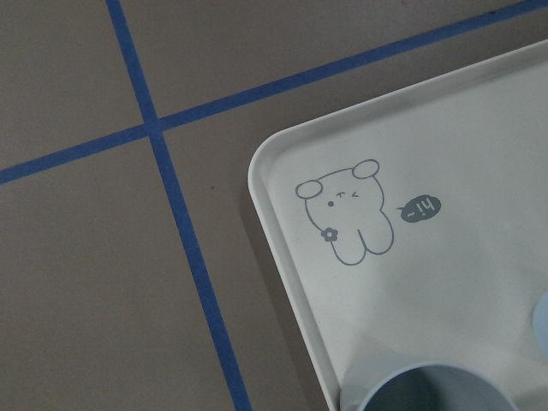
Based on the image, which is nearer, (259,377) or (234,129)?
(259,377)

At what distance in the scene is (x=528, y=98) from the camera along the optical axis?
28.1 centimetres

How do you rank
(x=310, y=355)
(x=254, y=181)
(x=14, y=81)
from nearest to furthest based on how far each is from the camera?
(x=310, y=355)
(x=254, y=181)
(x=14, y=81)

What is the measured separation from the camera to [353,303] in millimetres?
253

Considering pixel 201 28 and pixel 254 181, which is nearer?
pixel 254 181

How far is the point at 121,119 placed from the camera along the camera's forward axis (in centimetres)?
27.8

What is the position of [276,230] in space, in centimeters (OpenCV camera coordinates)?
(0.1, 1.5, 25.8)

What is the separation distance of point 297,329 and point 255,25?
21.7 centimetres

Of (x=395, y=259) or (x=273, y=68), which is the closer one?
(x=395, y=259)

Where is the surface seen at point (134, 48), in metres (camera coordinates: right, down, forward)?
(-0.102, -0.116, 0.289)

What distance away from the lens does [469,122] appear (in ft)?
0.908

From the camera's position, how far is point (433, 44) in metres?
0.291

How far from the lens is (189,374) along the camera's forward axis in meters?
0.247

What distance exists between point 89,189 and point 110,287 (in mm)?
67

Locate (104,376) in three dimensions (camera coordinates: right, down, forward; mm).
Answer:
(-105, 105, 246)

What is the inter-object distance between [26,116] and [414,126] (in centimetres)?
27.2

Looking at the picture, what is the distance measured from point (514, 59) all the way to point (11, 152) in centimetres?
35.8

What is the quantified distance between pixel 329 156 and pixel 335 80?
0.191 feet

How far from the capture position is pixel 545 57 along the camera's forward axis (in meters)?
0.286

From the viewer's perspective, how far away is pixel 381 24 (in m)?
0.294

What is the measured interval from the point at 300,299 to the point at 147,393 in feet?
0.363

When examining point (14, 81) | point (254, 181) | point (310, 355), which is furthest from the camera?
point (14, 81)

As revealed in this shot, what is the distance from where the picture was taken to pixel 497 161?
27.2cm
